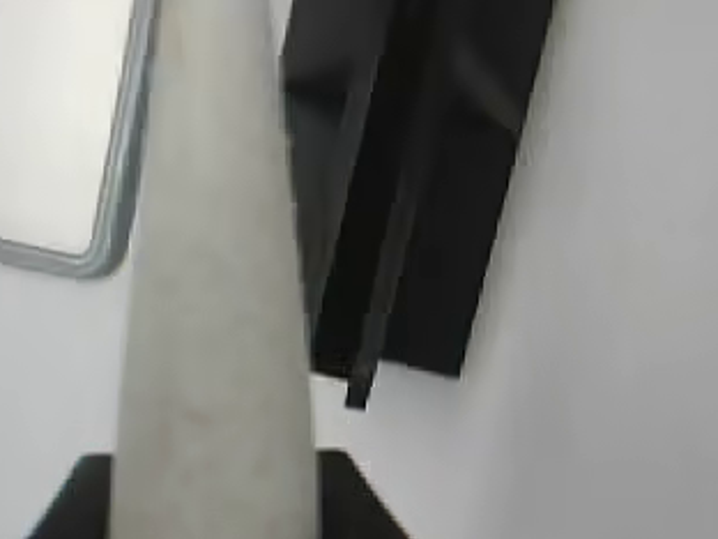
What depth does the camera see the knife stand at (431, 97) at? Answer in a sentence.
The distance from the camera to the knife stand at (431, 97) is 23.9 cm.
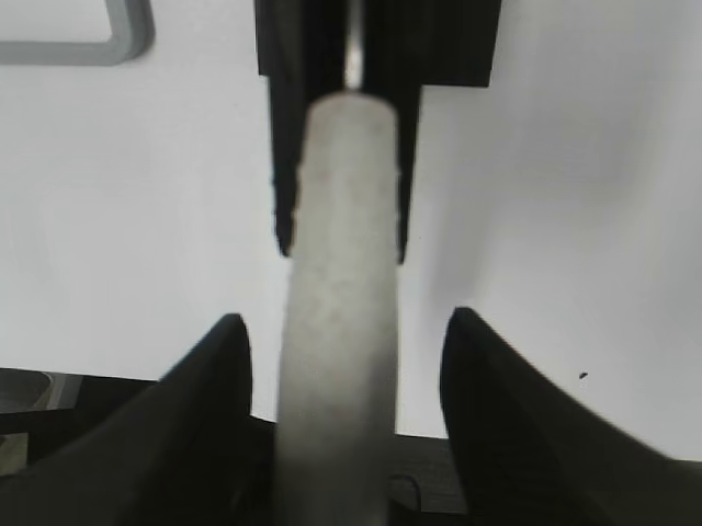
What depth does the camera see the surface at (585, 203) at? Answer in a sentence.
The distance from the camera to the surface at (585, 203) is 20.6 cm.
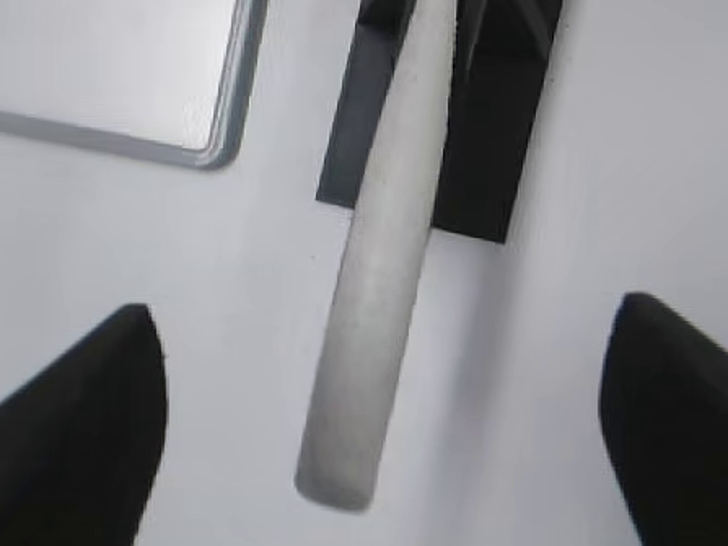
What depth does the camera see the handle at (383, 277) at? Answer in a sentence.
The distance from the camera to the handle at (383, 277) is 18.4 cm.
